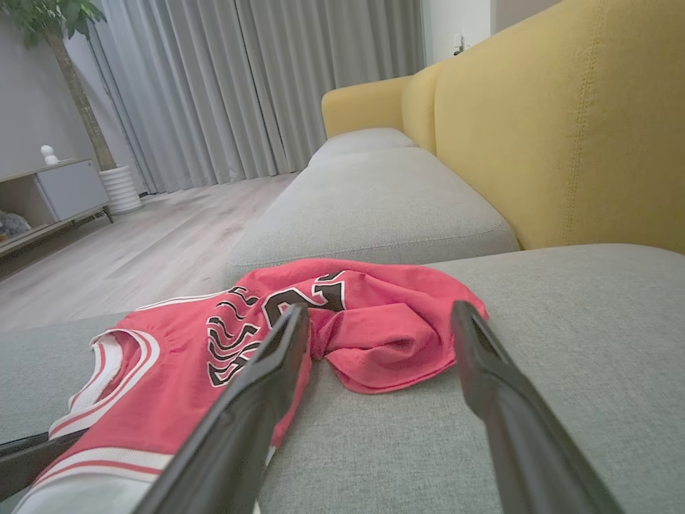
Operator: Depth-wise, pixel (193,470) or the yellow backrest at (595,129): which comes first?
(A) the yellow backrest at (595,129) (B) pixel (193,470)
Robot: B
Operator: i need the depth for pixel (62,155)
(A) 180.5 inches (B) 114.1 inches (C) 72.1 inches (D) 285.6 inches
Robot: B
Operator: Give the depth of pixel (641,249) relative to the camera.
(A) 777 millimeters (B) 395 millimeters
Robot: B
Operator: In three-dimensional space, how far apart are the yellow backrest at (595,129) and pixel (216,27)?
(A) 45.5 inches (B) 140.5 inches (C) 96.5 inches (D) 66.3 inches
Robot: B
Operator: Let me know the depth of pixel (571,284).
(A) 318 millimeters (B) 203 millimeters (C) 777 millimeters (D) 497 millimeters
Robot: A
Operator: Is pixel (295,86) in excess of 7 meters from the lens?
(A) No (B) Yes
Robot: A
